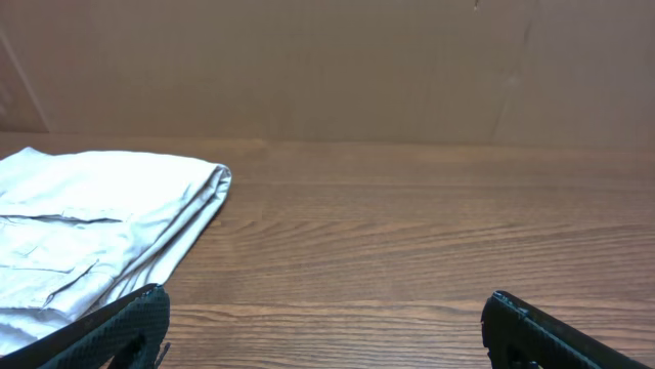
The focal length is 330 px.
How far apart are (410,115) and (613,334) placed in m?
0.416

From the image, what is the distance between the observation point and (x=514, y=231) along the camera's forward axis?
402mm

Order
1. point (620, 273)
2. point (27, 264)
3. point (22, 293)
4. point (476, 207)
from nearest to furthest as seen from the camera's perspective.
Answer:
point (22, 293) < point (27, 264) < point (620, 273) < point (476, 207)

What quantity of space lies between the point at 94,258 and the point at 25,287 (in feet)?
0.148

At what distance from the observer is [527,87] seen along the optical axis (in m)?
0.581

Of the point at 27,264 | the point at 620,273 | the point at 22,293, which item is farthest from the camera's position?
the point at 620,273

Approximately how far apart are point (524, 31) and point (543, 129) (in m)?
0.196

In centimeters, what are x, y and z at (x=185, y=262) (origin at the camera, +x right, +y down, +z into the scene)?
(-14.3, 7.7, 32.9)

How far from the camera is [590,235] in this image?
0.402 metres

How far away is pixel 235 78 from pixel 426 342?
474mm

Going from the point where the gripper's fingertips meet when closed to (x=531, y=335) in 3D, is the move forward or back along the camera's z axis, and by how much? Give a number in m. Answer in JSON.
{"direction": "back", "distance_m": 0.021}

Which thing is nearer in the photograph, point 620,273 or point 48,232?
point 48,232

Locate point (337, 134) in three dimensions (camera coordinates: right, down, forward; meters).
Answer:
(0.015, -0.093, 0.611)

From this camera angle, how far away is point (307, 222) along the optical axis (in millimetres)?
395

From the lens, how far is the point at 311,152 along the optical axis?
0.563 m

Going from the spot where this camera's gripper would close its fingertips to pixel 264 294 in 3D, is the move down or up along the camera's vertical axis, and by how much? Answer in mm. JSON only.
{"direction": "down", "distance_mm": 65}

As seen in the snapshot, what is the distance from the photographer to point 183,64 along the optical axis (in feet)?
1.742

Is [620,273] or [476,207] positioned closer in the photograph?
[620,273]

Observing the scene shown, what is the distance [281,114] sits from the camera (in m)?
0.585

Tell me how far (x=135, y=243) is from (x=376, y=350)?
222 millimetres

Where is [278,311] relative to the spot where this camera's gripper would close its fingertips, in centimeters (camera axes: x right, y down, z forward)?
(-4.3, 7.5, 19.1)

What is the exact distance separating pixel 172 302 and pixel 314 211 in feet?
0.619

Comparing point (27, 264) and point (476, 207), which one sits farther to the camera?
point (476, 207)

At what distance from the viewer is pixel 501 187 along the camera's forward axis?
0.494 m

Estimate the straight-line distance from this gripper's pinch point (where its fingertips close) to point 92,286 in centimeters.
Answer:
23.9

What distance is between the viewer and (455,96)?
0.585 meters

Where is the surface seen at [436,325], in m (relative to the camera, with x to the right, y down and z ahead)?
(0.091, 0.119, 0.282)
